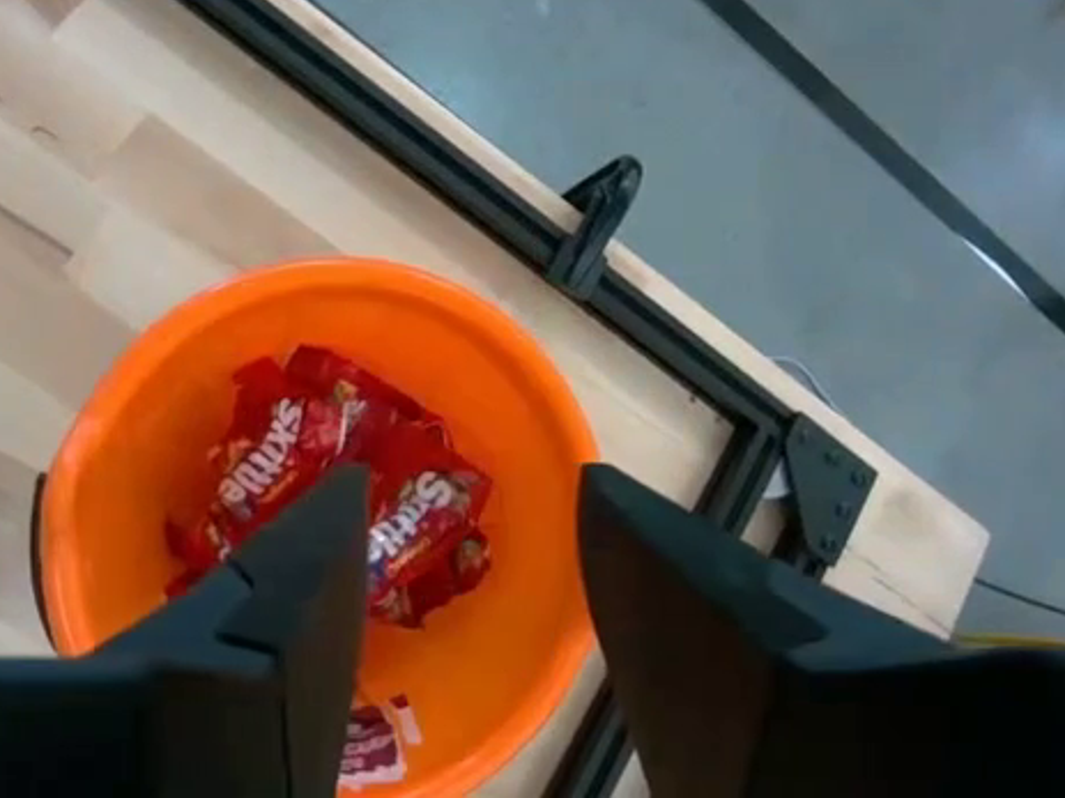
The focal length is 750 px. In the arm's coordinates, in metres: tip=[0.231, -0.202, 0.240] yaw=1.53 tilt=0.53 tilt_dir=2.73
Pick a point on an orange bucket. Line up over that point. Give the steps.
Orange bucket: pixel (129, 456)
Spot straight below the gripper: (334, 488)
Offset right in the image ≈ -0.073 m
Offset up in the image ≈ 0.011 m
Image right, in the arm's axes = (cos(yaw), sin(yaw)) = (cos(1.53), sin(1.53)) = (0.041, 0.999)
Image up, in the arm's axes = (-sin(yaw), cos(yaw)) = (-0.999, 0.041)
Move = offset right · image right + offset up · image up = -0.073 · (0.041, 0.999) + 0.011 · (-0.999, 0.041) = (-0.014, -0.072) m
Goal = tip + move = (0.231, -0.202) + (-0.014, -0.072) = (0.217, -0.274) m
Length of the move = √((-0.014)² + (-0.072)²) = 0.073 m
Lined up before the move (within 0.02 m)? 0.073 ≥ 0.02, so no
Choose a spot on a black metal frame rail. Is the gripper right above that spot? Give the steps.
Black metal frame rail: pixel (382, 113)
Spot straight below the gripper: (334, 488)
Offset right in the image ≈ 0.019 m
Offset up in the image ≈ 0.179 m
Image right, in the arm's axes = (cos(yaw), sin(yaw)) = (cos(1.53), sin(1.53)) = (0.041, 0.999)
Image up, in the arm's axes = (-sin(yaw), cos(yaw)) = (-0.999, 0.041)
Move = offset right · image right + offset up · image up = 0.019 · (0.041, 0.999) + 0.179 · (-0.999, 0.041) = (-0.178, 0.026) m
Goal = tip + move = (0.231, -0.202) + (-0.178, 0.026) = (0.053, -0.176) m
Length of the move = √((-0.178)² + 0.026²) = 0.180 m
Lined up (within 0.02 m)? 0.180 ≥ 0.02, so no
